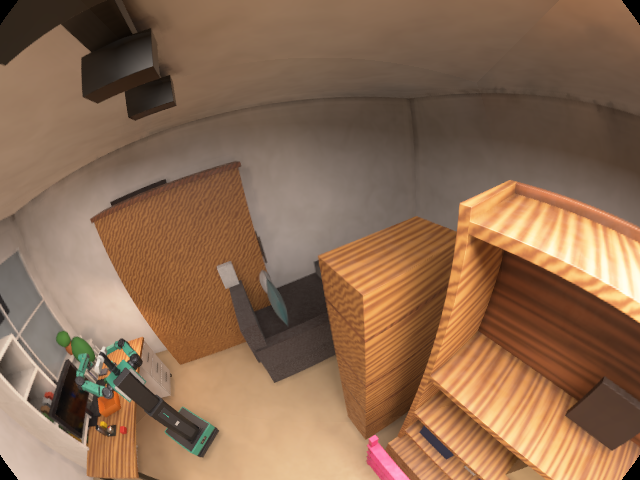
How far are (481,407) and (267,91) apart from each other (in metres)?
2.364

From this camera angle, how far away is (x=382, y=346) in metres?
0.886

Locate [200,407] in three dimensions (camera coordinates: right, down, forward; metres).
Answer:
(-1.362, 1.910, 1.918)

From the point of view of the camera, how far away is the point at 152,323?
7.028 ft

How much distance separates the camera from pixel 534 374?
476 millimetres

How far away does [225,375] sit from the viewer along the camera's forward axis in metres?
2.348

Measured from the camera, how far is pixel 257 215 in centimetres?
276.6

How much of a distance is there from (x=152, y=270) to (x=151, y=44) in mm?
2312

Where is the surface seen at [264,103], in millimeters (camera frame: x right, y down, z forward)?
(-619, -1522, 2234)

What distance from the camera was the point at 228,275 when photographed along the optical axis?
2356 mm

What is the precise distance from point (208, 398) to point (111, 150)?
295.6 centimetres

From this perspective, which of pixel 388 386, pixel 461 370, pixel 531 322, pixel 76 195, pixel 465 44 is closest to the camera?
pixel 531 322

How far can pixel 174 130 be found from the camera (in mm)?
1968

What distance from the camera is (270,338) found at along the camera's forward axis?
81.39 inches

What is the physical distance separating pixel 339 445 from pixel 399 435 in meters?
0.836

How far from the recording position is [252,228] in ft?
7.819

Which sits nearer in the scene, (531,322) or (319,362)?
(531,322)

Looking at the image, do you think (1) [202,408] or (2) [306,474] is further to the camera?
(1) [202,408]

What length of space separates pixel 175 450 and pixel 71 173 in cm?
324.0

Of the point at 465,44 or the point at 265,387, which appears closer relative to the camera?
the point at 465,44

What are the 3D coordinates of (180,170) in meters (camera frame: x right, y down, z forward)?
(-1.532, -0.763, 2.158)

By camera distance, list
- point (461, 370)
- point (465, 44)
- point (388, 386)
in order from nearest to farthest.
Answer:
point (461, 370) → point (465, 44) → point (388, 386)

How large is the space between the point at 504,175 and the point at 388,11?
9.102 feet
